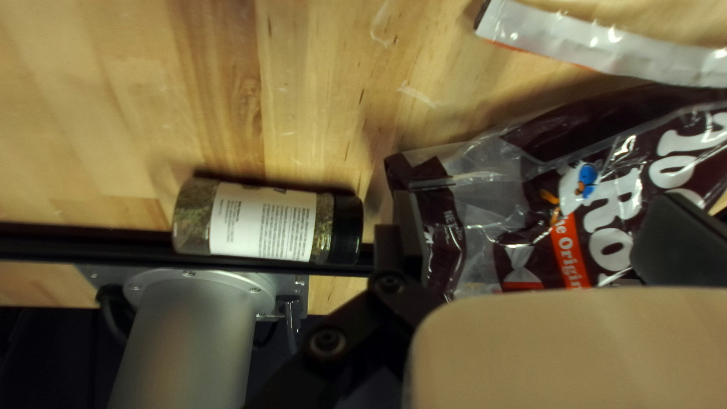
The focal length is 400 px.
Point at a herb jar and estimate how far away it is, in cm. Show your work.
Pixel: (243, 220)
Edges: (174, 214), (362, 229)
Size in pixels = sqrt((362 - 174)**2 + (229 - 214)**2) = 189 px
Real size ~ 10.7 cm
Depth = focal length * real size / size in pixels = 400 * 10.7 / 189 = 22.6 cm
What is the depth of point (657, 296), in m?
0.077
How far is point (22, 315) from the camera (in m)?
0.658
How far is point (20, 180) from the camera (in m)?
0.247
